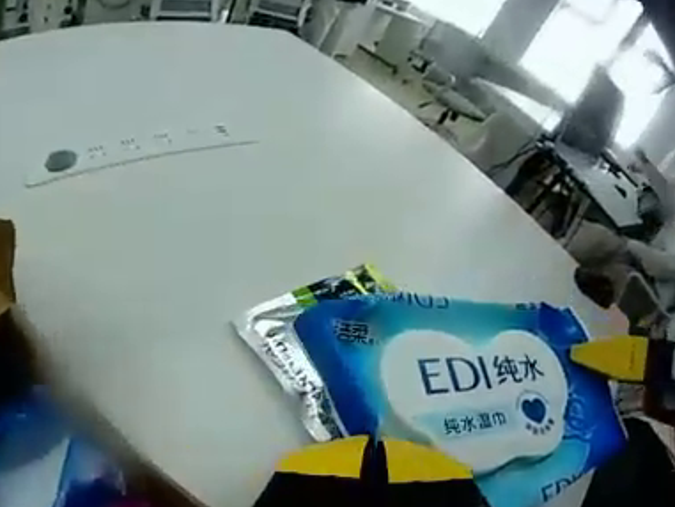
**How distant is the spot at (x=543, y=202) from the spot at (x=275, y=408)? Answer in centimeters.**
199.5

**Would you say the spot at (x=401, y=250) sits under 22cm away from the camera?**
No.

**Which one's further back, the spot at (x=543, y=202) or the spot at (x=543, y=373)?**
spot at (x=543, y=202)

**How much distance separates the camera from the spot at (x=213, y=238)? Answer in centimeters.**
33.0

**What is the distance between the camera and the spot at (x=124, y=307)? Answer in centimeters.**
24.9

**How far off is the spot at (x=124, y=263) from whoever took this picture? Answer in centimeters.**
27.5

